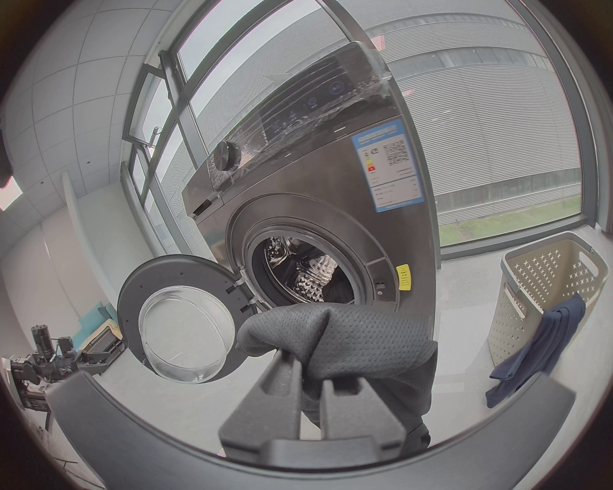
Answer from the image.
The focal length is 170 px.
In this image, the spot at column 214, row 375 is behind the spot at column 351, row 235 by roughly 8.6 cm.
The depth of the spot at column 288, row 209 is 30.1 cm.
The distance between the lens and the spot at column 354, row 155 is 20.0 cm.
